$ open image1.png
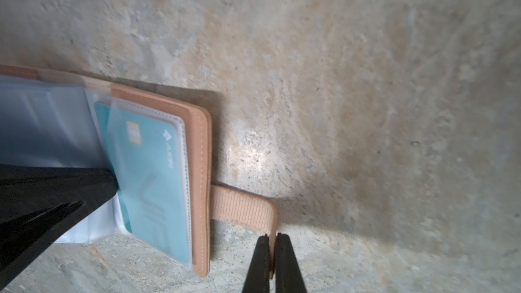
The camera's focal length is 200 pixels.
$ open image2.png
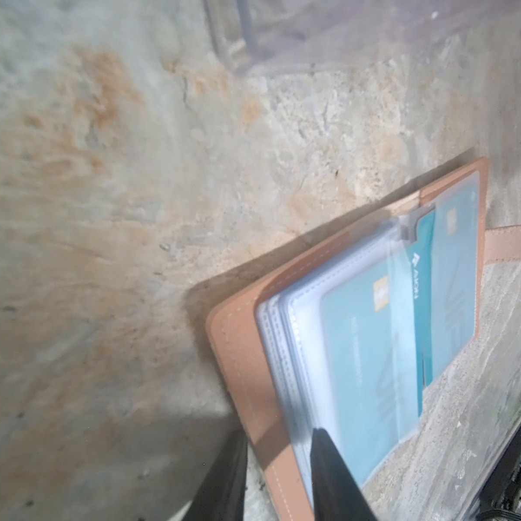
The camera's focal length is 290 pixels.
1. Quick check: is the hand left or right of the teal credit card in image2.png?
left
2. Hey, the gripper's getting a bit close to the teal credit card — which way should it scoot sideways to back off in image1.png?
right
